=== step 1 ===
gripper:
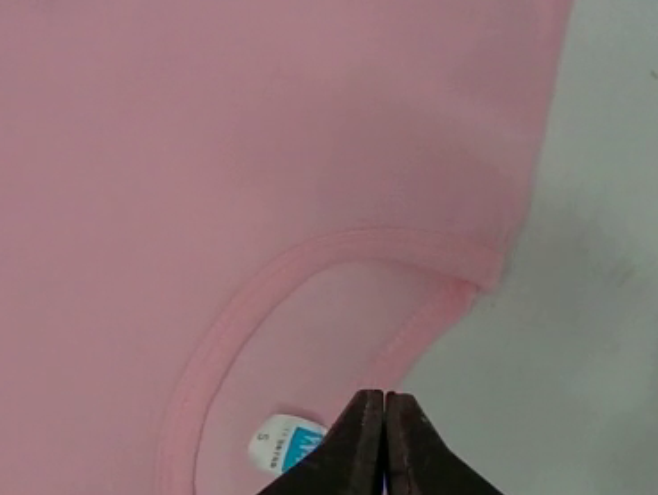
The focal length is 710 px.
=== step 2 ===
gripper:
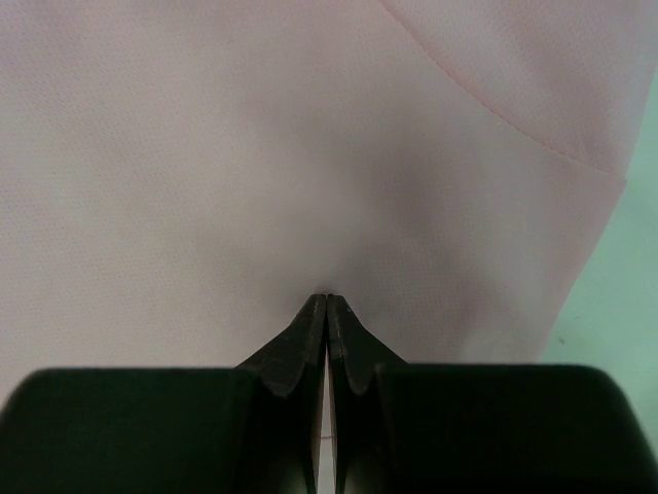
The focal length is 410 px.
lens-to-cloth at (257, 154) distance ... 13 centimeters
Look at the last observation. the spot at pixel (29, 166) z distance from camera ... 13 centimeters
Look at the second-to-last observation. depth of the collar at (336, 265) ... 26 centimeters
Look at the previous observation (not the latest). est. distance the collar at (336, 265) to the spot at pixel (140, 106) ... 9 centimeters
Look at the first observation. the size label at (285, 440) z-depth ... 27 centimeters
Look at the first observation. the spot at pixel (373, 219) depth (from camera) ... 26 centimeters
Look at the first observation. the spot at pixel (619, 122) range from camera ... 26 centimeters
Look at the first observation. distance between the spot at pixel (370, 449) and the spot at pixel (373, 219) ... 16 centimeters
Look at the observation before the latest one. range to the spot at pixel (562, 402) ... 28 centimeters
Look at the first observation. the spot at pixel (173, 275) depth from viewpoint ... 26 centimeters
